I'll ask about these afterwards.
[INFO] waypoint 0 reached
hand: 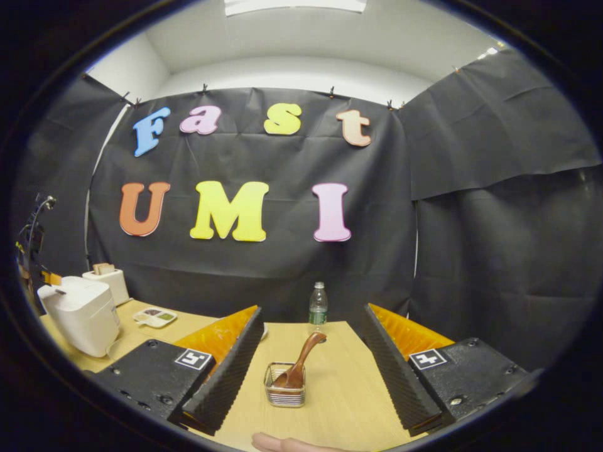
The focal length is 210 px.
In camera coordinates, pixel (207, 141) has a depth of 87.7 centimeters.
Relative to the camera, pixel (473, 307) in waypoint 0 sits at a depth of 51.8 centimeters.
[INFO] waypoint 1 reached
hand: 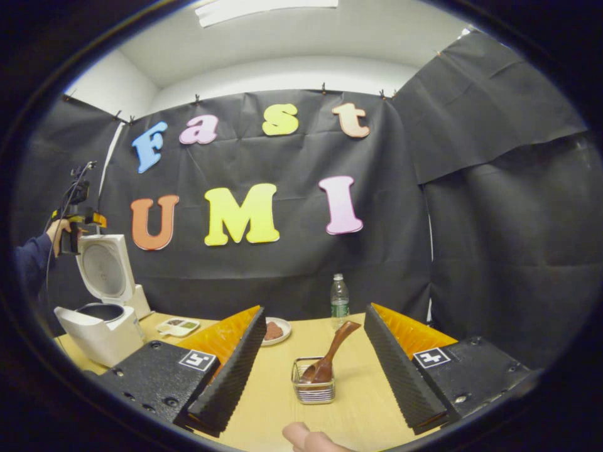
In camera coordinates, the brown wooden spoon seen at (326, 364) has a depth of 29.2 centimeters.
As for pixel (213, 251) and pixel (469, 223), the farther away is pixel (213, 251).
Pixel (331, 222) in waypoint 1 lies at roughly 90.0 centimeters from the camera.
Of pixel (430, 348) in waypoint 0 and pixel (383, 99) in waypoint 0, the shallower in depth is pixel (430, 348) in waypoint 0.
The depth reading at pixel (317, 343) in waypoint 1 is 51.2 centimeters.
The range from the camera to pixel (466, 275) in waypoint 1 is 63.3 centimeters.
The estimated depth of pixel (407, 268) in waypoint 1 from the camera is 87.4 centimeters.
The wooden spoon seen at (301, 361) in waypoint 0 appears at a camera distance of 31.4 centimeters.
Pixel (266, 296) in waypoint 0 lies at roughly 84.7 centimeters from the camera.
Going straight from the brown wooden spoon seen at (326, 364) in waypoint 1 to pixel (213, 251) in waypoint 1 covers 74.0 centimeters.
